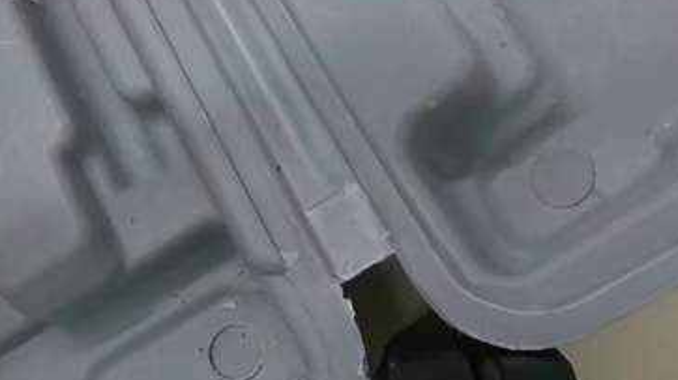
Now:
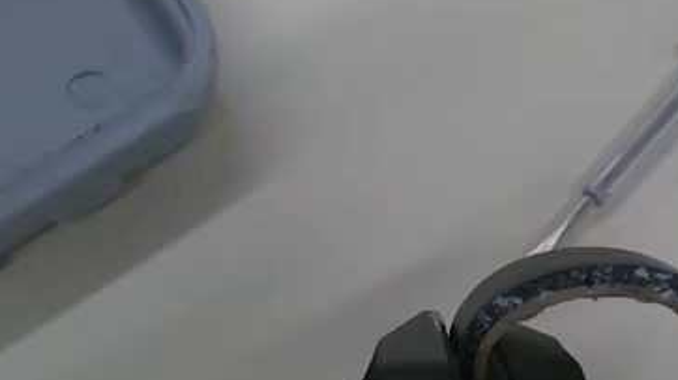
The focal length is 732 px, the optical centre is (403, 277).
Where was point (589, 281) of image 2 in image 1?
moved
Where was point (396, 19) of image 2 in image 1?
out of view
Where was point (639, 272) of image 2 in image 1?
moved
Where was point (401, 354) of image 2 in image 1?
on the gripper
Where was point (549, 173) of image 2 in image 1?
out of view
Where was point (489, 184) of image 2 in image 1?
out of view
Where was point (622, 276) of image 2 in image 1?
moved
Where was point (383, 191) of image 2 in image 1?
out of view
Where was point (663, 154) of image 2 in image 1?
out of view
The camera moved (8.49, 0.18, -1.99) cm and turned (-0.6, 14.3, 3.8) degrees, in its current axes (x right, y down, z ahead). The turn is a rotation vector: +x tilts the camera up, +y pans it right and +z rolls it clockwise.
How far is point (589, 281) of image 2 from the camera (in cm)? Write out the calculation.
Match in image 1: it moved, so can't triangulate
Depth: about 8.1 cm
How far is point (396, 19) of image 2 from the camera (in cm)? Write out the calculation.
Match in image 1: out of view, so can't triangulate
Depth: about 14.5 cm
